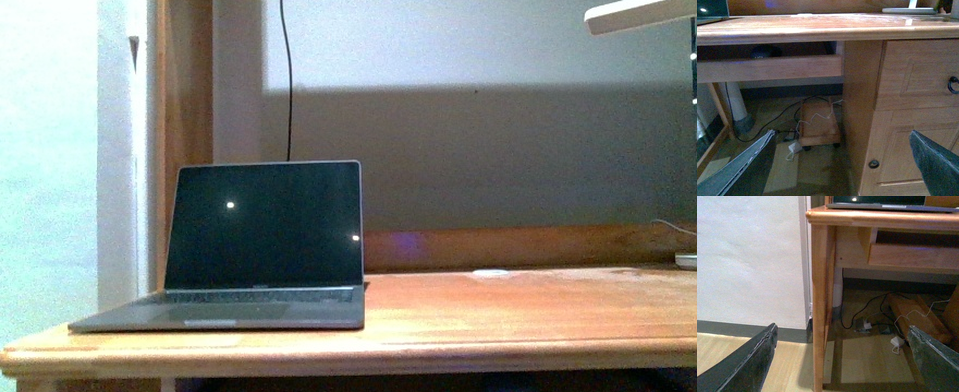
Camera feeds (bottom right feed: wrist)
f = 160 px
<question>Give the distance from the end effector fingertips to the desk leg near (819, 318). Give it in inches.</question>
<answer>15 in</answer>
